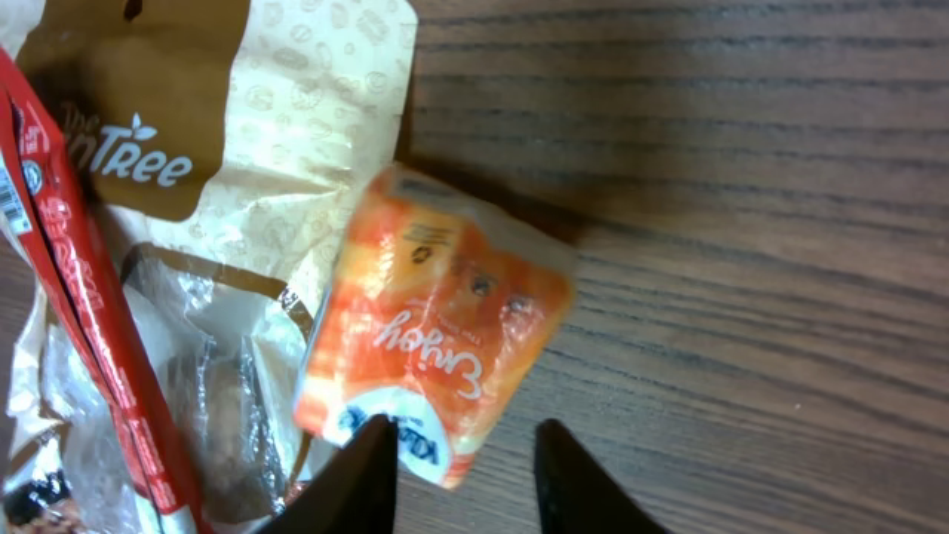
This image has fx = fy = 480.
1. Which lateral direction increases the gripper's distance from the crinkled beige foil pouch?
right
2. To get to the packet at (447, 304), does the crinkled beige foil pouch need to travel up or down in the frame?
down
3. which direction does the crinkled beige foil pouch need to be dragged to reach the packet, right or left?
right
